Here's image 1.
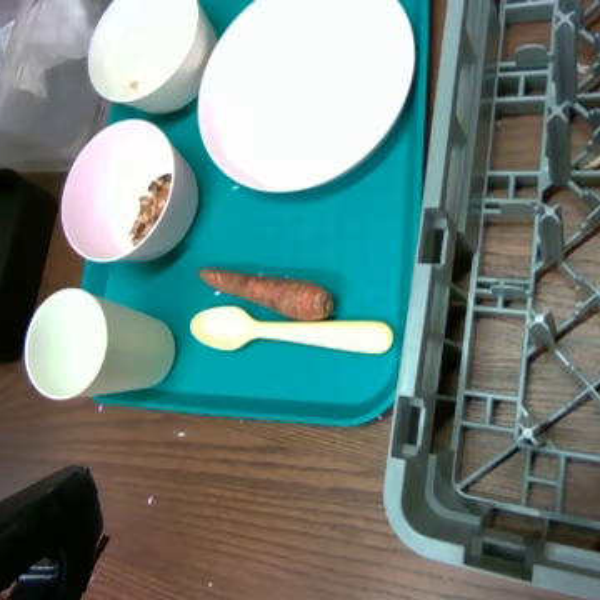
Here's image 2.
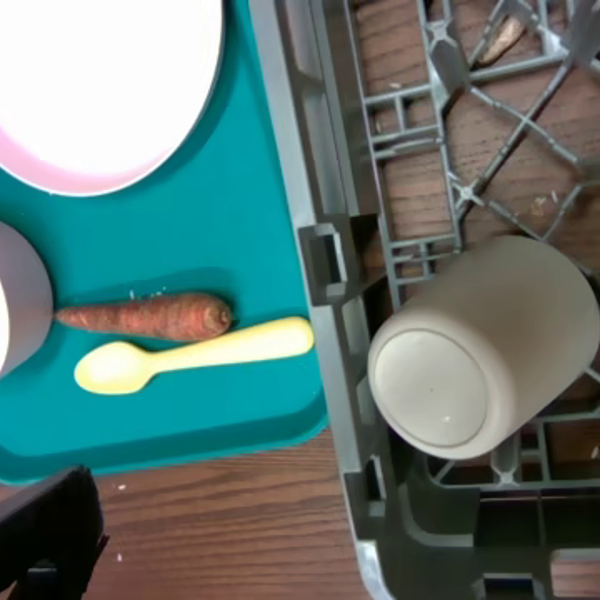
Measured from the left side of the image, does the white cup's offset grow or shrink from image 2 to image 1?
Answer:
shrink
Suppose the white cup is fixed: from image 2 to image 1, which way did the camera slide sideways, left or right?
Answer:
right
